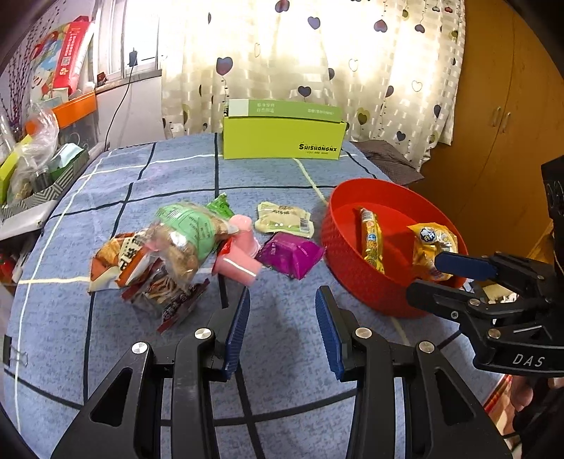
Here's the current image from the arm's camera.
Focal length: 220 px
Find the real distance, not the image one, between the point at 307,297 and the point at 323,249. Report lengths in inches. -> 2.4 inches
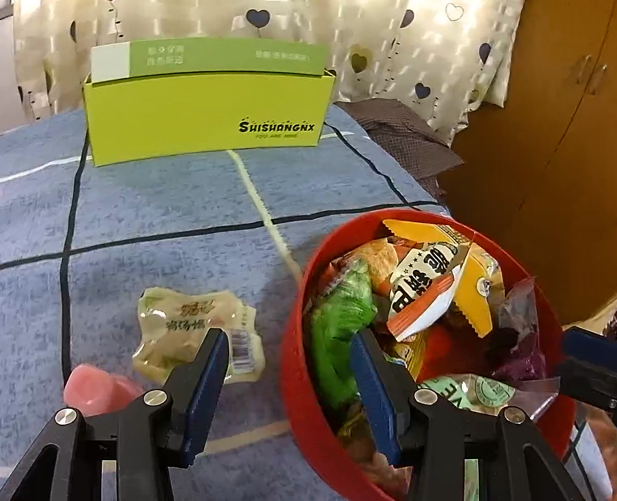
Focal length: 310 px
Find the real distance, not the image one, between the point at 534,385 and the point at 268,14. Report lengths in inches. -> 25.8 inches
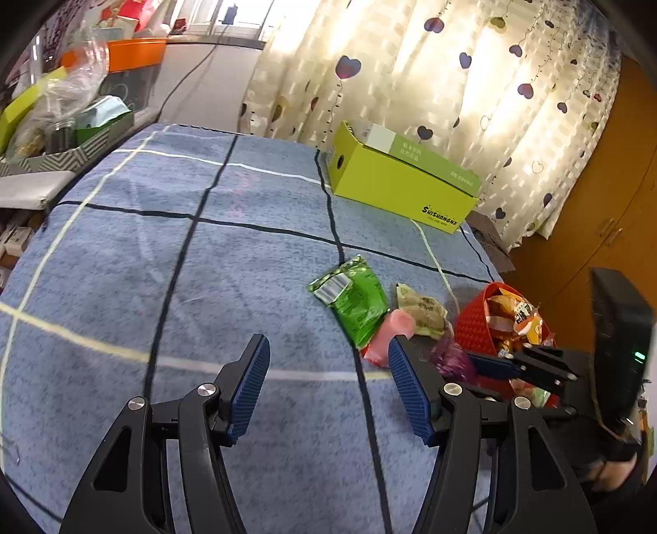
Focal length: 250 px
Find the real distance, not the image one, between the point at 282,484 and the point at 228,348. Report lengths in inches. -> 4.2 inches
